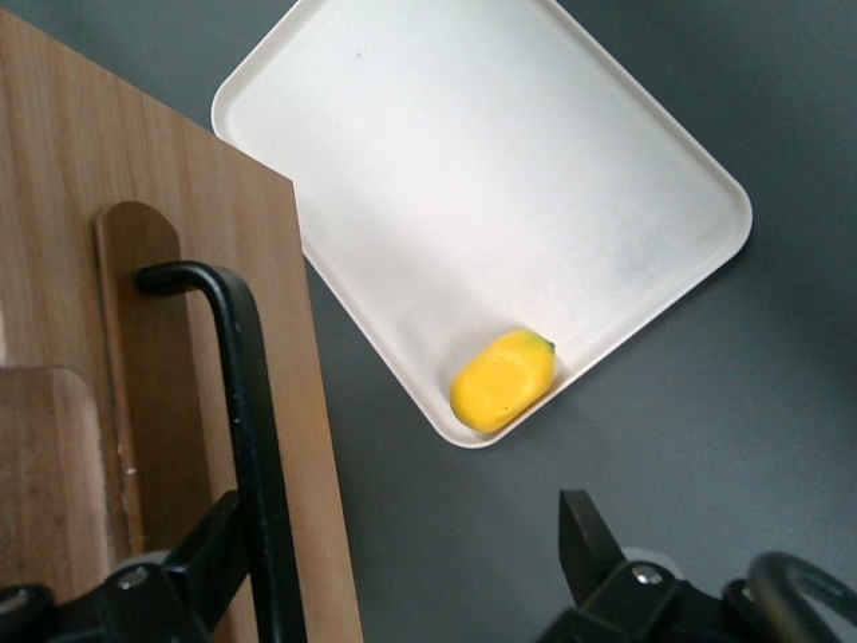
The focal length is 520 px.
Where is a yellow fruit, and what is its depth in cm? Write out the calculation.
Pixel: (510, 374)
Endpoints: (459, 419), (548, 341)
Size in the image = √((548 − 459)² + (419 − 341)²) = 118 px
Real size ≈ 8.1 cm
Distance from the camera = focal length × real size / size in the image = 520 × 8.1 / 118 = 35.7 cm
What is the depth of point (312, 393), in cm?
23.7
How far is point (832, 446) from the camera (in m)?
0.327
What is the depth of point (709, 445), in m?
0.347
